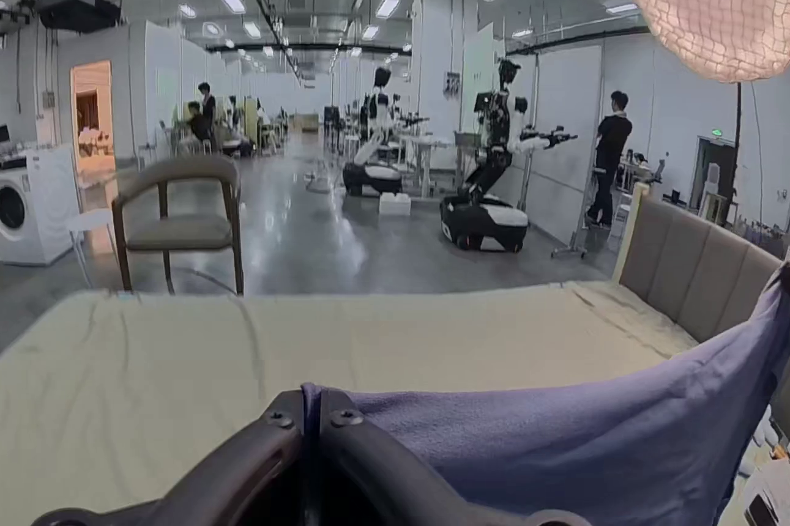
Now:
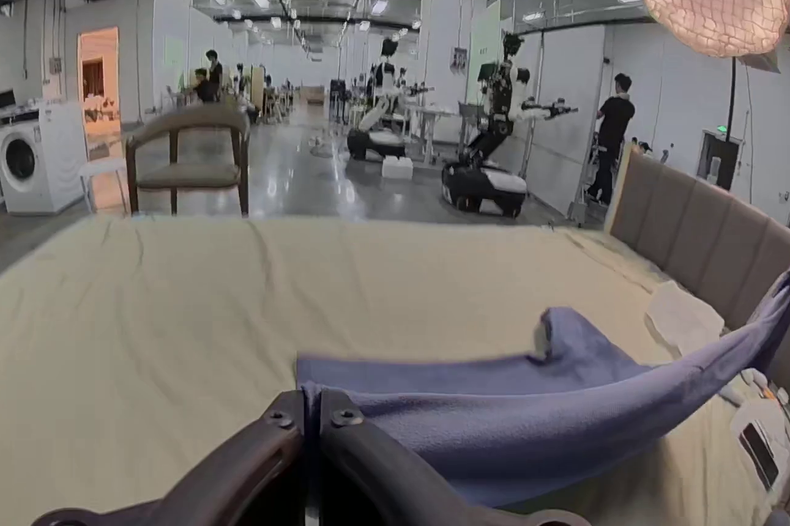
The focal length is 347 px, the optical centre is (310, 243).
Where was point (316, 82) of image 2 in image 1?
[309, 109]
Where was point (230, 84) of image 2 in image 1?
[223, 117]
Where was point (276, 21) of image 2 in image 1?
[268, 50]
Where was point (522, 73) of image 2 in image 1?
[519, 102]
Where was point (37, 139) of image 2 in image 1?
[26, 188]
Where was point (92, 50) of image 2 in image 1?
[85, 83]
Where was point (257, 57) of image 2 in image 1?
[251, 86]
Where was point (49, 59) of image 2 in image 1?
[42, 93]
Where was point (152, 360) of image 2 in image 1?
[143, 491]
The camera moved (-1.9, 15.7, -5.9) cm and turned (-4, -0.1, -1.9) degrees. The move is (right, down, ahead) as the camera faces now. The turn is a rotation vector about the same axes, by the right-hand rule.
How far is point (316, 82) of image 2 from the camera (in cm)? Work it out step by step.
In image 1: (309, 109)
Lens distortion: too large to triangulate
Depth ≈ 701.2 cm
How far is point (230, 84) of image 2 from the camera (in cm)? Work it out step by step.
In image 1: (223, 117)
Lens distortion: too large to triangulate
Depth ≈ 645.9 cm
